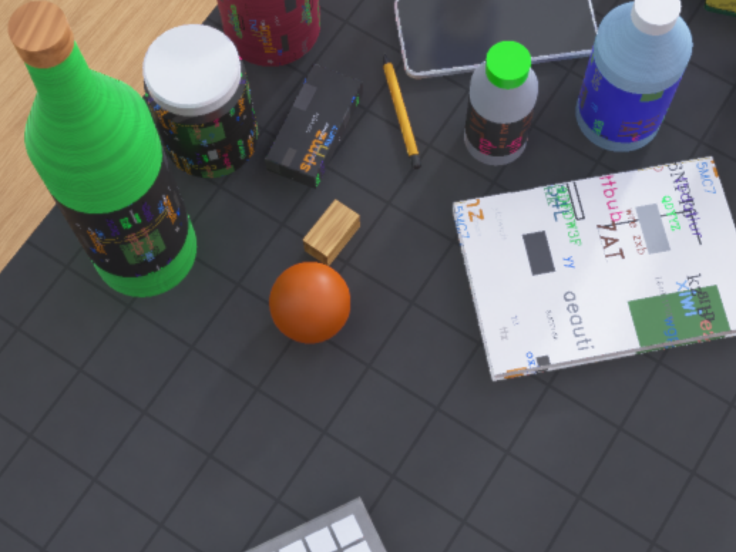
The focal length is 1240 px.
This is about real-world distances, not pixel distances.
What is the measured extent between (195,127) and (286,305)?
0.451 feet

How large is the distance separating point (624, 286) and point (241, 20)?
1.104ft

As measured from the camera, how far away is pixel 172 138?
87.9 cm

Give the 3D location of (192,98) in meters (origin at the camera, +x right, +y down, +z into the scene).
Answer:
(-0.117, -0.119, 0.832)

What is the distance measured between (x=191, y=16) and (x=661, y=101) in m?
1.112

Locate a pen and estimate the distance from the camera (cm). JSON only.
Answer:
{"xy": [402, 114], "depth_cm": 94.2}

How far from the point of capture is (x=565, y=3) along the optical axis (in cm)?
97.4

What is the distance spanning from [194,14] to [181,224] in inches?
41.88

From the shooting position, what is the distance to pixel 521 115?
0.868 metres

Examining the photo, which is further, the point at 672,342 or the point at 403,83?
the point at 403,83

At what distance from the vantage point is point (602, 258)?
88.8 cm

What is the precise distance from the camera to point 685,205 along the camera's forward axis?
901 millimetres

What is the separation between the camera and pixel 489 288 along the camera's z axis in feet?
2.890

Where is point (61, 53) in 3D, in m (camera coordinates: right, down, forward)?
(-0.157, -0.115, 0.639)

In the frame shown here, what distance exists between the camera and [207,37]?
849mm

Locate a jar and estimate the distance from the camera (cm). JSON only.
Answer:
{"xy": [201, 100], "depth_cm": 83.2}

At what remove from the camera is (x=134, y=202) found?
30.06 inches

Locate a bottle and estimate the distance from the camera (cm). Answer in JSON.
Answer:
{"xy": [501, 104], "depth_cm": 85.5}
